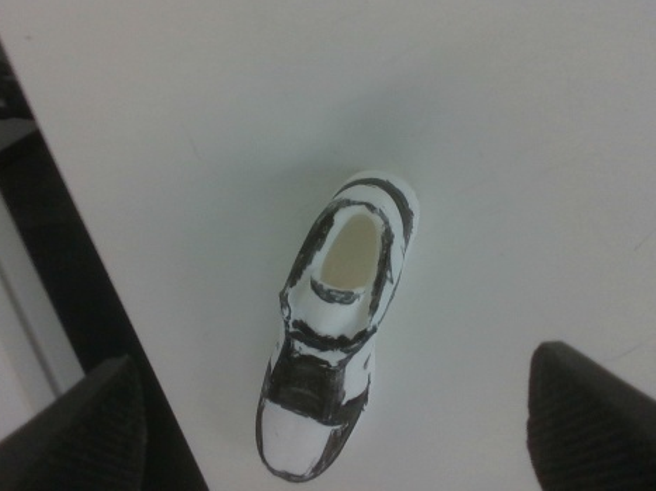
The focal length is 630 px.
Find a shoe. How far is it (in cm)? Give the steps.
Location: (333, 323)
Edges: (282, 313), (374, 338)
Apparent size = √((374 - 282)² + (338 - 313)²) = 95 px
True size ≈ 4.1 cm
Depth = focal length · true size / apparent size = 630 · 4.1 / 95 = 27.2 cm
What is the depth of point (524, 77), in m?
0.312
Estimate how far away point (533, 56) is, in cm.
31.0
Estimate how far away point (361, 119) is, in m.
0.333
